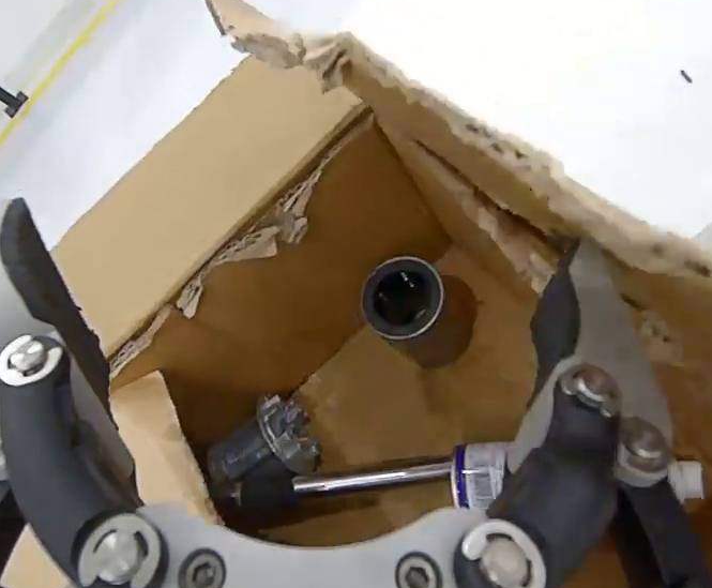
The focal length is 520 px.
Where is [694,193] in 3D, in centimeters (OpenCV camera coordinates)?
(21.9, -6.5, 34.0)

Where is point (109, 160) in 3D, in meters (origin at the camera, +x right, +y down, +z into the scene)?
(-0.930, -0.497, 1.811)

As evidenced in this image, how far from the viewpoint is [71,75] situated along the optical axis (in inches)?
86.24

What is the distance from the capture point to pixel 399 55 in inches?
19.07

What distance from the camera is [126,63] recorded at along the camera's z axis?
2.02 m

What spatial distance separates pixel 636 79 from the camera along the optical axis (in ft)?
1.24

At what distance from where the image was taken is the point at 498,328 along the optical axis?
375mm

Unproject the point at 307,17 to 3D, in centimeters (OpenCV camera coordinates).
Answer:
(-15.7, -93.8, 163.2)

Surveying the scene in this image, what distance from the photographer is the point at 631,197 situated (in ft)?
1.17

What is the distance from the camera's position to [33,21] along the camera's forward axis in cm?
221.4

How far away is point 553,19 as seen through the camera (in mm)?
425

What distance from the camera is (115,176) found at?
5.785 ft
